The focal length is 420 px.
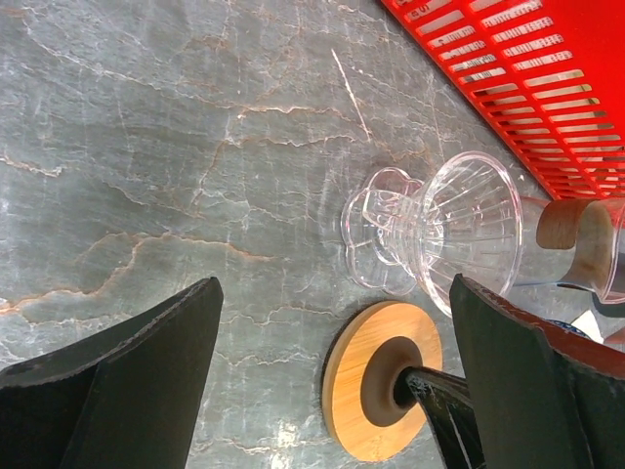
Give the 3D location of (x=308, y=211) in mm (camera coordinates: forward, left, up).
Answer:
(286, 2, 15)

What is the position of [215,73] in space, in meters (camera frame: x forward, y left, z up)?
(0.248, 0.056, 0.093)

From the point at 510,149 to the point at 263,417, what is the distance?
0.339 m

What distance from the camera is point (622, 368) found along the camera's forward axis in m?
0.067

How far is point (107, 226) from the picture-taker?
0.221 m

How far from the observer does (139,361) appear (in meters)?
0.090

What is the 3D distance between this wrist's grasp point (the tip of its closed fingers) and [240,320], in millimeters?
130

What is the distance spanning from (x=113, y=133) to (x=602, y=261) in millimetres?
316

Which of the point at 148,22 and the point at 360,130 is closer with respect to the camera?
the point at 148,22

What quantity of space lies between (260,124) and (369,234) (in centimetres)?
11.2

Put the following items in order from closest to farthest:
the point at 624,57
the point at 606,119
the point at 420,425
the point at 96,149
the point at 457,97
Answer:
the point at 96,149 → the point at 624,57 → the point at 606,119 → the point at 420,425 → the point at 457,97

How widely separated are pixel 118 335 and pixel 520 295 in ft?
1.428

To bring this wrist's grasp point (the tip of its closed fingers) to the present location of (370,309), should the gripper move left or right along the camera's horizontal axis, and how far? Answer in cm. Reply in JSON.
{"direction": "right", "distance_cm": 3.5}

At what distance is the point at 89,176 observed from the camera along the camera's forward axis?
21.6cm

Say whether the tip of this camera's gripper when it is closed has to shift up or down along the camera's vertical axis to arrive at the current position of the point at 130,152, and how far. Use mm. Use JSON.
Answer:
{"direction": "up", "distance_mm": 61}

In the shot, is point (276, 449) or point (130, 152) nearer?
point (130, 152)

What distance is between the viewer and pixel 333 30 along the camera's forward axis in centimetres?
29.1

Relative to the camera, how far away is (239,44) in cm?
25.5

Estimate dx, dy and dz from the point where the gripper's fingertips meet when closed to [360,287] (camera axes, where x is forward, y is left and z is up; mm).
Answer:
(165, -28, -21)

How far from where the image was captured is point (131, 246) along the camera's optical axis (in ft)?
0.748

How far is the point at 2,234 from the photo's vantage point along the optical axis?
19.9 cm

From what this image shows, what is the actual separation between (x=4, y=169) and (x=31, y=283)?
53 mm

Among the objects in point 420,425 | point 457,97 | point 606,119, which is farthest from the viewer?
point 457,97

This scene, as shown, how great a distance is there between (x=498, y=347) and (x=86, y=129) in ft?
0.687

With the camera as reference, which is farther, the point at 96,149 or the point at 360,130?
the point at 360,130

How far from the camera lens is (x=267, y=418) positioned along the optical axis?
27.6 centimetres

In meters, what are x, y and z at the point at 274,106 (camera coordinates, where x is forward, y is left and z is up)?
(0.269, 0.023, 0.081)
